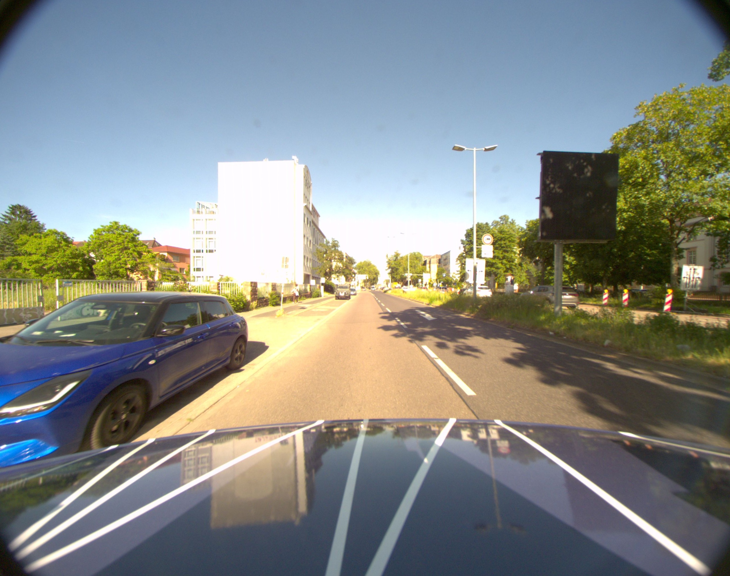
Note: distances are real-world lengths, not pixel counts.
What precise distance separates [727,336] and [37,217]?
116186 millimetres

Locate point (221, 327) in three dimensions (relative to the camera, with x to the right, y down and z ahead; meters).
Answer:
(-2.61, 0.66, 4.61)

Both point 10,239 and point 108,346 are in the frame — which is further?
point 10,239

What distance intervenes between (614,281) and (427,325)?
1288 inches

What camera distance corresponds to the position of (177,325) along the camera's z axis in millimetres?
3786

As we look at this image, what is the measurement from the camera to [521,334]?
26.6ft

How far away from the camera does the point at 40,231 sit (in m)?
52.2

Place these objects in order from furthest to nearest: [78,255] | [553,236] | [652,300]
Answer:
[78,255]
[652,300]
[553,236]

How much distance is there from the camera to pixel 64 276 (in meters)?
47.1

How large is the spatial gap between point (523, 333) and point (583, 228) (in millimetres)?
3675

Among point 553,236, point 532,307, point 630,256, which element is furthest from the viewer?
point 630,256

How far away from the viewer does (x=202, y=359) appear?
151 inches

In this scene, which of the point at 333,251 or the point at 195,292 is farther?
the point at 333,251

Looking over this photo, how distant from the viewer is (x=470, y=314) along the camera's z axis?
41.8 feet

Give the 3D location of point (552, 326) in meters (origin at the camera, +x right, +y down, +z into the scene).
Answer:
(5.66, 1.10, 7.81)

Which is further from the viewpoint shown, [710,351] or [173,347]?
[710,351]

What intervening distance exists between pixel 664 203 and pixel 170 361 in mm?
25679

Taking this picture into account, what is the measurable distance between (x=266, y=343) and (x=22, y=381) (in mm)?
5543

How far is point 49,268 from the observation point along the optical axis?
160 ft

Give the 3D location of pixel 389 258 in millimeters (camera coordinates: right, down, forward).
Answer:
(5303, -7585, 60022)

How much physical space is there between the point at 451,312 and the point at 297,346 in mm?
10225

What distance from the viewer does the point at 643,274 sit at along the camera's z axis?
90.0 ft

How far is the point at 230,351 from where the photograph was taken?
4611 millimetres
